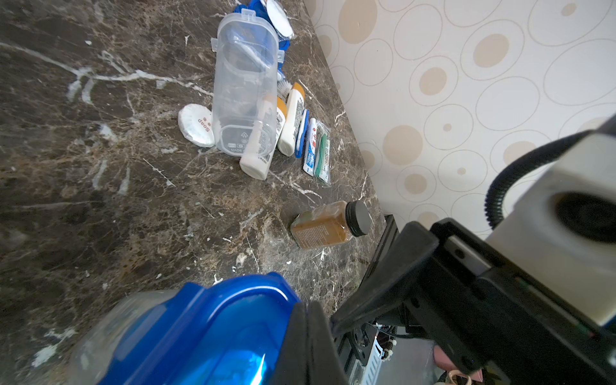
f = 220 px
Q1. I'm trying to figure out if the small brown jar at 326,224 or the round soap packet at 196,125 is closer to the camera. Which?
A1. round soap packet

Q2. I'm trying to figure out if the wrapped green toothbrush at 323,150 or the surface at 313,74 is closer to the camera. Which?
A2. wrapped green toothbrush at 323,150

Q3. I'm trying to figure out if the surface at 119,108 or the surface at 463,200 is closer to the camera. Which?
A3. surface at 119,108

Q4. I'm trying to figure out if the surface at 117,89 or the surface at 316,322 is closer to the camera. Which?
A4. surface at 316,322

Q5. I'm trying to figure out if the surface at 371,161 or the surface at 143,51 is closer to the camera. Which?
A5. surface at 143,51

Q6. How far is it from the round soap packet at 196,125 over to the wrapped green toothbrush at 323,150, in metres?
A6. 0.24

